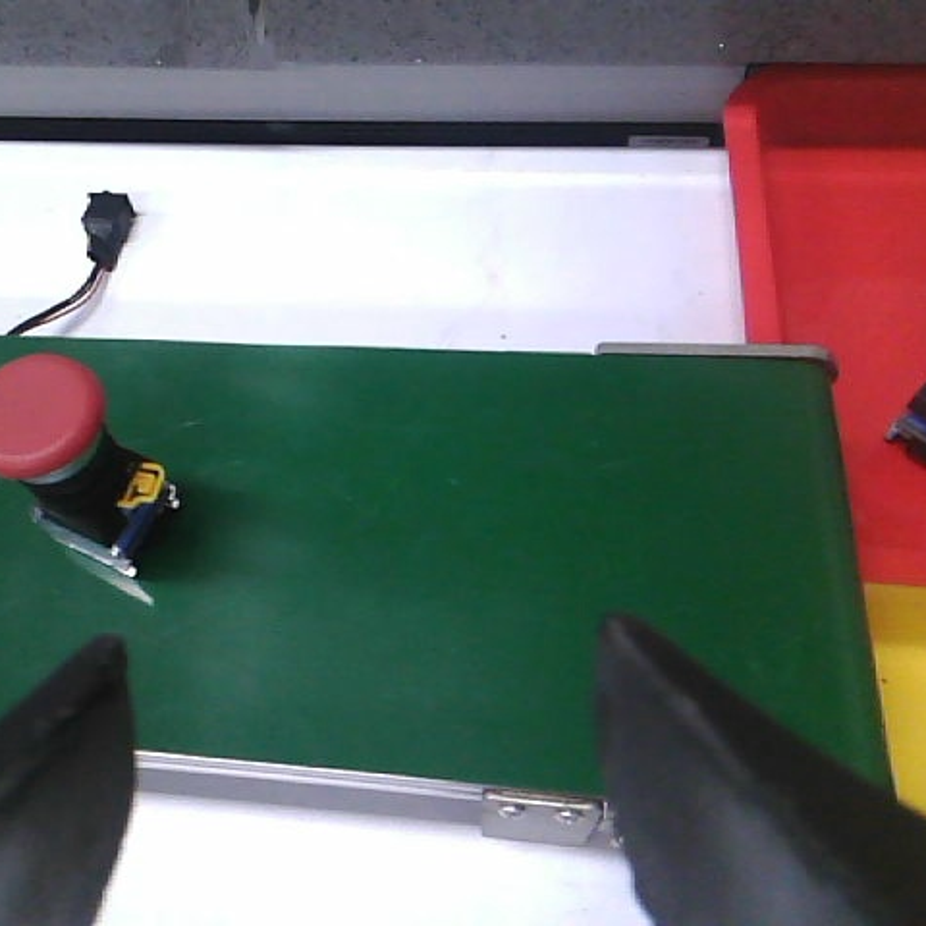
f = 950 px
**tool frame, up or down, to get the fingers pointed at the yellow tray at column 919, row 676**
Move the gripper down.

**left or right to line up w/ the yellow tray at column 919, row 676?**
Easy: right.

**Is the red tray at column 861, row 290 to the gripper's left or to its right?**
Right!

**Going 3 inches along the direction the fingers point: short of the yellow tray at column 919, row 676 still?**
yes

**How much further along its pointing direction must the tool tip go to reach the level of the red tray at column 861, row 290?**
Approximately 12.0 inches.

